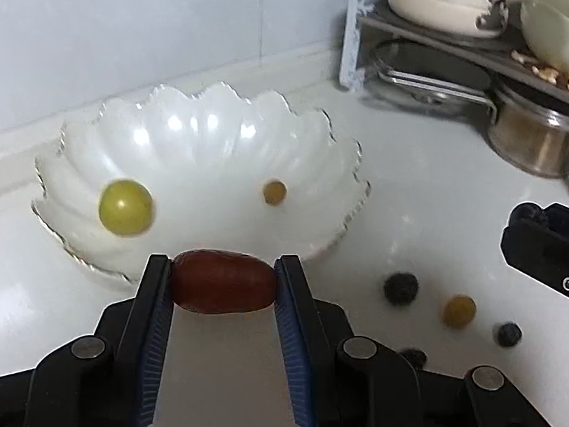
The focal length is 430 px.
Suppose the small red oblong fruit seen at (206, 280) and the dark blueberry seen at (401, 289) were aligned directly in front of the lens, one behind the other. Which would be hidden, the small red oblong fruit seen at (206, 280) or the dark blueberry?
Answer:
the dark blueberry
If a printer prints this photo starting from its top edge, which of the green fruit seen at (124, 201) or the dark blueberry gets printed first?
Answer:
the green fruit
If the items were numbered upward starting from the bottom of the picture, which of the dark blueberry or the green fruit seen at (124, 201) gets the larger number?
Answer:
the green fruit
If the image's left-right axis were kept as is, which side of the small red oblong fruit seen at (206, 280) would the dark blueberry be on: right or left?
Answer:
right
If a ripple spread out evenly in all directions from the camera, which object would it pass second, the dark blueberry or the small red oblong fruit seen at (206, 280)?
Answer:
the dark blueberry
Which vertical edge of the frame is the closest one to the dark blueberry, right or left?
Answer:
right
